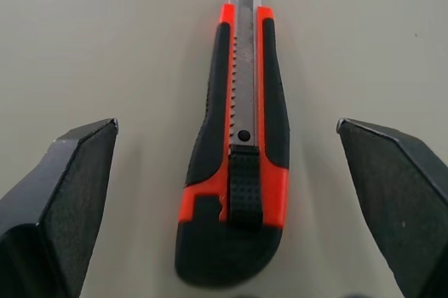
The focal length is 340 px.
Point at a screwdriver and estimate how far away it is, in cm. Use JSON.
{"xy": [234, 192], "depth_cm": 10.6}
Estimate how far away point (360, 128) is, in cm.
9.1
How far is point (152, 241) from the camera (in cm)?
10.9
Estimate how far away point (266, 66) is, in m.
0.135
